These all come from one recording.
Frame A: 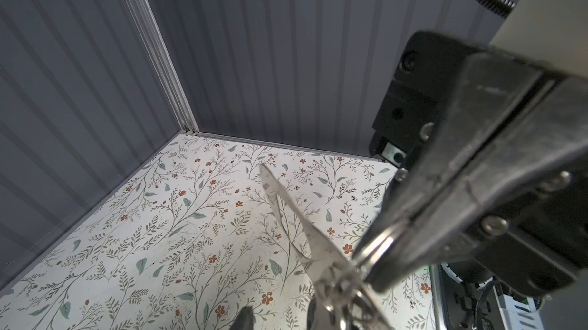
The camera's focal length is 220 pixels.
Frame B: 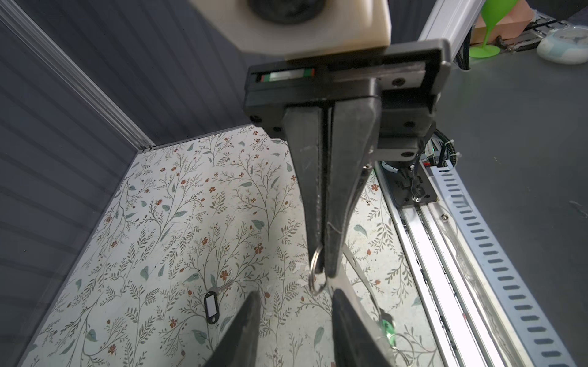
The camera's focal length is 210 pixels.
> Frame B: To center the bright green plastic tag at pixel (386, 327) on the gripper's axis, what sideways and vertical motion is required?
Right by 127 millimetres; down by 199 millimetres
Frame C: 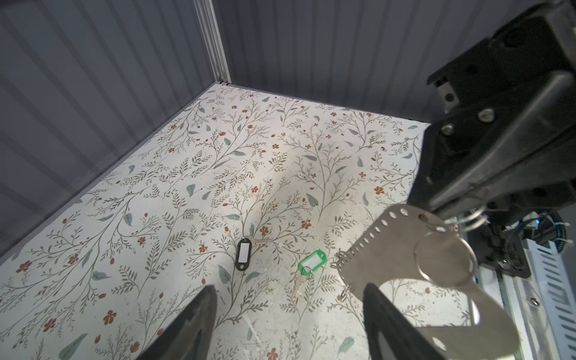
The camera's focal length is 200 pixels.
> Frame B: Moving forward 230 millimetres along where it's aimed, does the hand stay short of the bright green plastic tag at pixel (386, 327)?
No
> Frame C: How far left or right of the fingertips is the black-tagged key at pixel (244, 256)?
Left by 69 millimetres
